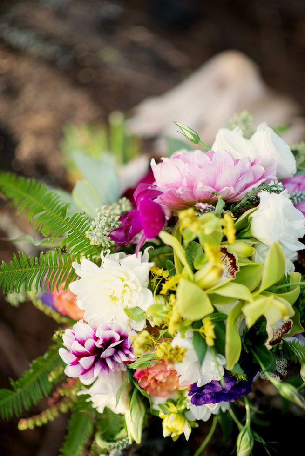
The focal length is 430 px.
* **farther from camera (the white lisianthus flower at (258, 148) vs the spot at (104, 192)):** The spot at (104, 192)
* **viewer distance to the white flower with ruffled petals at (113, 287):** 0.354 meters
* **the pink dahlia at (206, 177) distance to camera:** 0.356 meters
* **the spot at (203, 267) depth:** 0.315 meters
